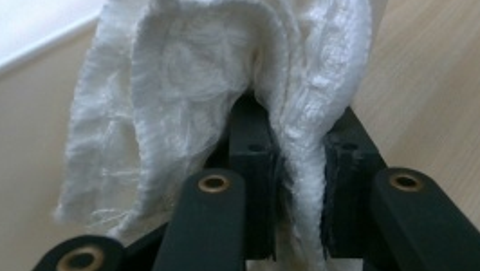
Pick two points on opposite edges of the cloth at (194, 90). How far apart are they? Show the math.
True size ≈ 6.3 cm
Opposite edges: (75, 90), (355, 92)
Size in the image = √((355 − 75)² + (92 − 90)²) = 280 px
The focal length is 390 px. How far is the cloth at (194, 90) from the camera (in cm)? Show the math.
Depth = focal length × true size / size in the image = 390 × 6.3 / 280 = 8.8 cm
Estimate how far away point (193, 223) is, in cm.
6.1
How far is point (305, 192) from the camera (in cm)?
8.2
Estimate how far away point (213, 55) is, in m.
0.088
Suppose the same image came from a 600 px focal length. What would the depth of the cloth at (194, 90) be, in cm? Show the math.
Depth = focal length × true size / size in the image = 600 × 6.3 / 280 = 13.5 cm
